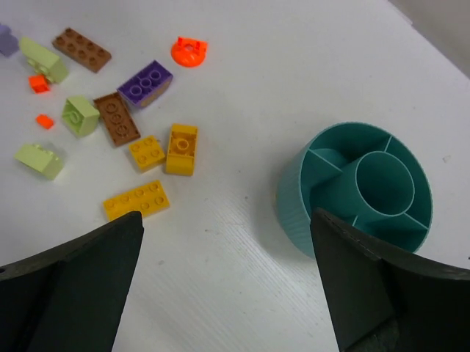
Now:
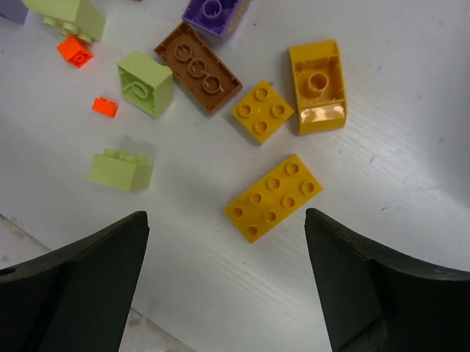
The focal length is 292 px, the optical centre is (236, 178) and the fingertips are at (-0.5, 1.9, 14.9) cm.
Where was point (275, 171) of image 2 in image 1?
[143, 186]
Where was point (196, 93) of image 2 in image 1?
[110, 131]
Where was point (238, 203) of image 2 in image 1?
[113, 200]
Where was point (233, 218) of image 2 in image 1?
[107, 208]
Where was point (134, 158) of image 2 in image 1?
[53, 153]
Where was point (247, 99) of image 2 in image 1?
[139, 142]
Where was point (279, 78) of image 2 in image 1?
[164, 139]
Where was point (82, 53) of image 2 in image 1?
[44, 86]
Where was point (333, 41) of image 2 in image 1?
[196, 127]
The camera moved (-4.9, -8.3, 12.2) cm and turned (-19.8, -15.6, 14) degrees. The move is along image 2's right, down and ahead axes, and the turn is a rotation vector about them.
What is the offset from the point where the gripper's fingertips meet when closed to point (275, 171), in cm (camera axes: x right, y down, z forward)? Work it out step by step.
In image 1: (143, 186)
Lens distortion: small
Corrected for the turn = (143, 186) rotated by (19.8, 15.6, -14) degrees = (216, 97)
Parallax in y = 97 - 171 = -74 px
Pixels from centre = 97 - 178 = -81 px
Depth = (focal length * move down - pixels from centre * move ahead) / parallax = (292 * (-8.3) - (-81) * 12.2) / (-74) = (-2423.6 - (-988.2)) / (-74) = -1435.4 / (-74) = 19.4 cm
Right of the camera = (x - centre x) * depth / focal length = (275 - 236) * 19.4 / 292 = 2.6 cm
Down from the camera = (y - centre y) * depth / focal length = (171 - 178) * 19.4 / 292 = -0.5 cm
From the fingertips = (right, down, depth) - fingertips = (2.6, -0.5, 19.4) - (-0.5, 1.9, 14.9) = (3.1, -2.4, 4.5) cm
Would closing now pinch that exact spot? no
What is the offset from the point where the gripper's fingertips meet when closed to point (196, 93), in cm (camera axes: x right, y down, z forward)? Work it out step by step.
In image 1: (110, 131)
Lens distortion: small
Corrected for the turn = (110, 131) rotated by (19.8, 15.6, -14) degrees = (168, 51)
Parallax in y = 51 - 93 = -42 px
Pixels from centre = 51 - 178 = -127 px
Depth = (focal length * move down - pixels from centre * move ahead) / parallax = (292 * (-8.3) - (-127) * 12.2) / (-42) = (-2423.6 - (-1549.4)) / (-42) = -874.2 / (-42) = 20.8 cm
Right of the camera = (x - centre x) * depth / focal length = (196 - 236) * 20.8 / 292 = -2.8 cm
Down from the camera = (y - centre y) * depth / focal length = (93 - 178) * 20.8 / 292 = -6.1 cm
From the fingertips = (right, down, depth) - fingertips = (-2.8, -6.1, 20.8) - (-0.5, 1.9, 14.9) = (-2.3, -8.0, 5.9) cm
Would closing now pinch that exact spot? no
